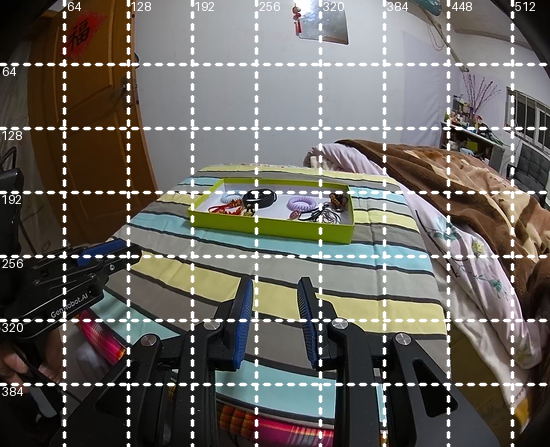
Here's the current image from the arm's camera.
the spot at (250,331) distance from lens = 20.2 centimetres
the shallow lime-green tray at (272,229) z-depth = 32.5 centimetres
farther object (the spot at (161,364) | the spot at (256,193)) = the spot at (256,193)
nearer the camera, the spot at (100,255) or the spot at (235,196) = the spot at (100,255)
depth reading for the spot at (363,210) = 38.1 centimetres
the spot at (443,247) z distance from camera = 36.3 centimetres
